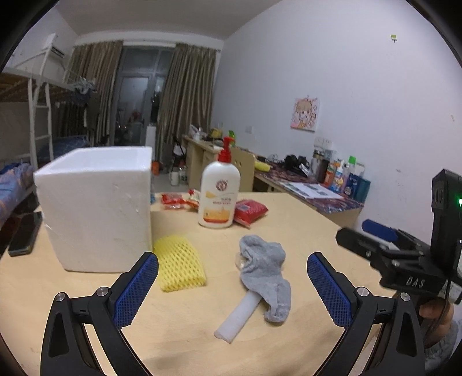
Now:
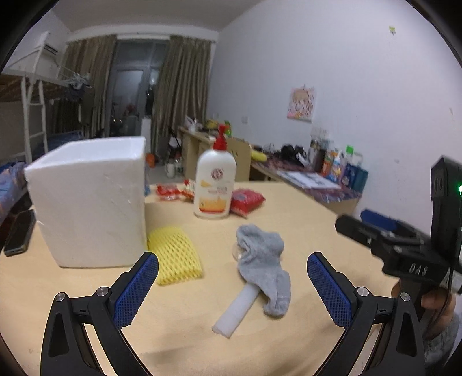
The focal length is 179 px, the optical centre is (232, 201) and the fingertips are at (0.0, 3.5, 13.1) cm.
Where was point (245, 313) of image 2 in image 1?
[246, 320]
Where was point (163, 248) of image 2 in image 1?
[168, 255]
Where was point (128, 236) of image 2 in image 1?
[135, 243]
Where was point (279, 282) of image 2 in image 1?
[280, 291]
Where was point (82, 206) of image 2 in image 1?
[90, 213]
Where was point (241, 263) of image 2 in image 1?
[243, 272]
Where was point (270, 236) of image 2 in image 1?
[272, 246]
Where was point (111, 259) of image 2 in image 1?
[117, 264]
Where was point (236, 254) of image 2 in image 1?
[239, 263]
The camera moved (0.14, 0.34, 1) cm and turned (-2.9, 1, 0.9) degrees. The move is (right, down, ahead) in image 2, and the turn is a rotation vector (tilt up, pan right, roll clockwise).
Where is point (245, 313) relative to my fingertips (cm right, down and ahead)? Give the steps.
Same point in image 1: (246, 320)
Lens distortion: too large to triangulate
Depth by eye: about 19.3 cm
Right of the camera: about 1.6 cm
Down from the camera: about 14.1 cm
Offset = (right, down, depth) - fingertips = (1.6, 14.1, 19.3) - (0.0, 3.5, 13.1) = (1.6, 10.6, 6.2) cm
If I closed now, would that point be between the fingertips? no
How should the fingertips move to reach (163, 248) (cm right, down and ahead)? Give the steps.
Same point in image 1: (168, 255)
Lens distortion: small
Without the rotation = (168, 255) rotated by (2.9, -1, -0.9) degrees = (166, 247)
Shift in x = 166 - 163 = 3 px, too small to triangulate
Depth by eye: about 24.4 cm
Right of the camera: about -10.2 cm
Down from the camera: about 6.9 cm
Offset = (right, down, depth) - fingertips = (-10.2, 6.9, 24.4) - (0.0, 3.5, 13.1) = (-10.2, 3.4, 11.3) cm
If I closed now, would that point be between the fingertips? no
